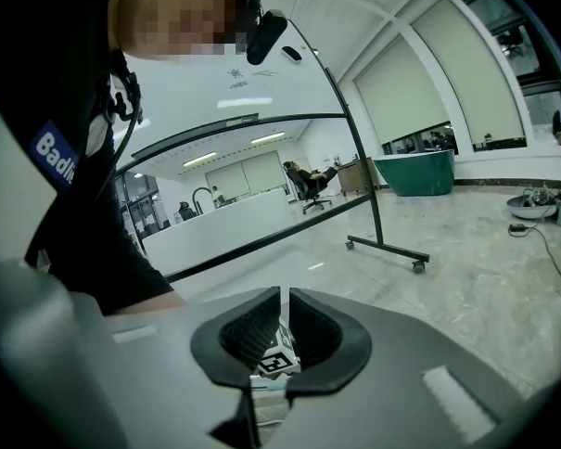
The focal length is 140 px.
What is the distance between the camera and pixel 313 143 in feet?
11.26

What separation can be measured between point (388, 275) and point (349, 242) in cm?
40.8

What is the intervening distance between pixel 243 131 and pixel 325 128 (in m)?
2.25

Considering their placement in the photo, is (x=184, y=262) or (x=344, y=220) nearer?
(x=184, y=262)

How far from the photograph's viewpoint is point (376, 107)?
187.7 centimetres

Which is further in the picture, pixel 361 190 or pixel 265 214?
pixel 361 190

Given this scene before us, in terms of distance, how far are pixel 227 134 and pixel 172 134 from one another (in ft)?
13.17

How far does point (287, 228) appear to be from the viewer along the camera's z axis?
20.39 inches

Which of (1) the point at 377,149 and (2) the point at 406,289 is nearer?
(2) the point at 406,289

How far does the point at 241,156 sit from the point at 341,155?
10.155ft

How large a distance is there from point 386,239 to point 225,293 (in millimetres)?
1083

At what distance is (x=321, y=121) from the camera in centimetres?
292.2

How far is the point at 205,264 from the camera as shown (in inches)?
17.48

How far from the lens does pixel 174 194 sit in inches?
170.09

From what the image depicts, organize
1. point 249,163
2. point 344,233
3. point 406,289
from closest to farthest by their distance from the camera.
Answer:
point 406,289 < point 344,233 < point 249,163

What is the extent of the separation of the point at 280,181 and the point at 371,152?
2752 millimetres

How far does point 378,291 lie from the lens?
20.43 inches

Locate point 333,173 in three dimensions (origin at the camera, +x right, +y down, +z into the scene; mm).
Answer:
(1140, -1091, 2792)

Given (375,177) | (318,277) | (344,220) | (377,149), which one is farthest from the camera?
(375,177)

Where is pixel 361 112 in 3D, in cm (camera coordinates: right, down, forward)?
(172.2, -239.9, 222.6)

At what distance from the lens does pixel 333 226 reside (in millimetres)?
1539

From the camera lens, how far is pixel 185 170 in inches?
170.54

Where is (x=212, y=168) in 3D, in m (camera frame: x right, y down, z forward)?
(-2.293, -1.868, 4.267)
